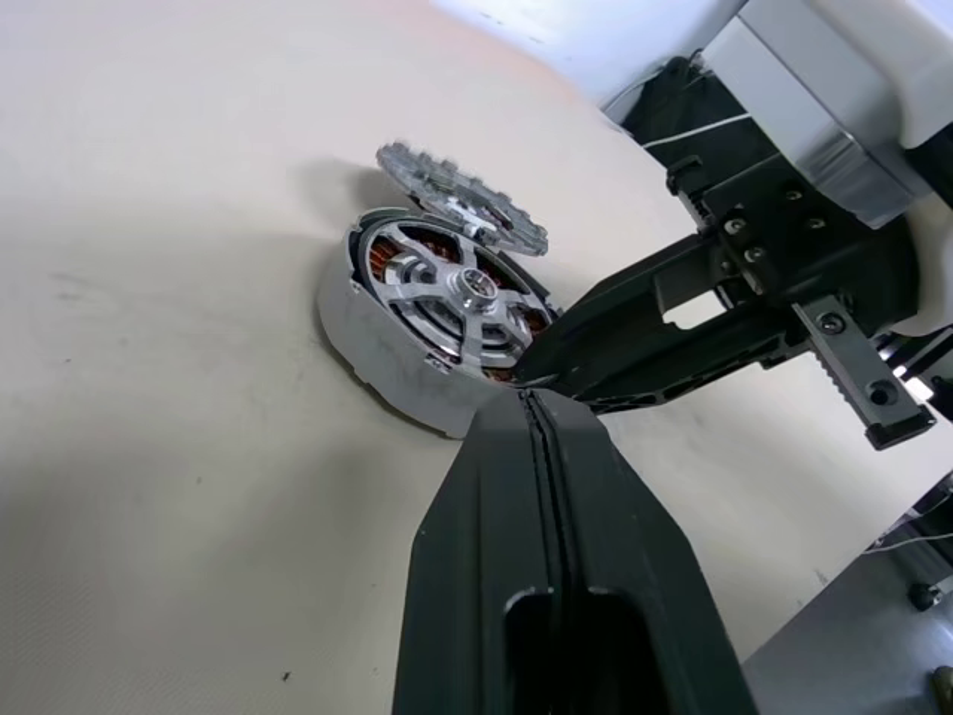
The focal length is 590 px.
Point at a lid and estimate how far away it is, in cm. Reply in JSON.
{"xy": [444, 192], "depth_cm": 25.4}
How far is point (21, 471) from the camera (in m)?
0.114
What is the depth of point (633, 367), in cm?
16.4
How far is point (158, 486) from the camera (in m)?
0.126
